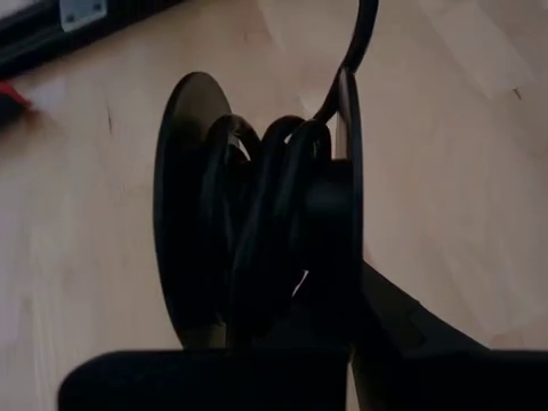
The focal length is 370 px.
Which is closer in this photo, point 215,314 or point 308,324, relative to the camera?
point 308,324

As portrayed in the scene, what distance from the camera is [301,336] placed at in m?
0.061

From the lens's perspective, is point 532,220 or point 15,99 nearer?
point 532,220

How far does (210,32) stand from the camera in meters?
0.376

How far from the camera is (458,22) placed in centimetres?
30.1

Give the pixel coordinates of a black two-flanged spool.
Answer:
(252, 228)

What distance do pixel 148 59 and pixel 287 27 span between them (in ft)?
0.468

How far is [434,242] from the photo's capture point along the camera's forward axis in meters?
0.240

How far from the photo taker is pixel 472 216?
0.239 m

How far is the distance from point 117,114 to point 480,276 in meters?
0.341

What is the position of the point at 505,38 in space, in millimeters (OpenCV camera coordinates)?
(189, -137, 283)

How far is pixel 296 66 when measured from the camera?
331 mm

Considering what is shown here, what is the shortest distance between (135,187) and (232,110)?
0.106 m

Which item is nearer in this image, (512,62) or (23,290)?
(512,62)

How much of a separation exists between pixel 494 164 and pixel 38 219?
0.377 metres

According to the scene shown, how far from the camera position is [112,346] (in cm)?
27.8

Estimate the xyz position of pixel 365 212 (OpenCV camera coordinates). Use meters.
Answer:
(0.067, 0.005, 0.262)

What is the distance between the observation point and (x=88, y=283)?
0.997ft
